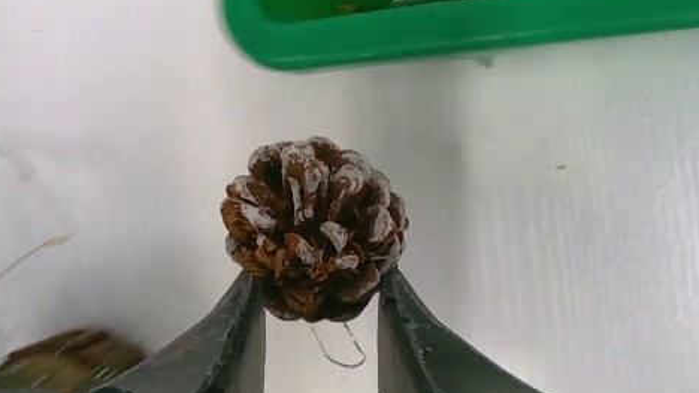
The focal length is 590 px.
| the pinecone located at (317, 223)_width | 4.0cm. |
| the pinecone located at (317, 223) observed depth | 13.1cm. |
